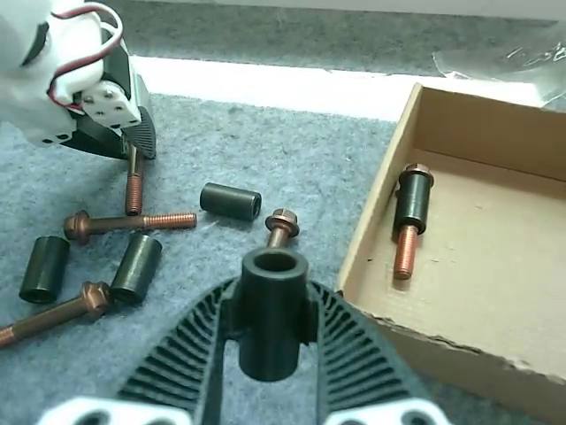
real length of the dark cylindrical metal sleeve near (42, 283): 3.7 centimeters
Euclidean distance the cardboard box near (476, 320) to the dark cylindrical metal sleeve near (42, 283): 22.6 centimeters
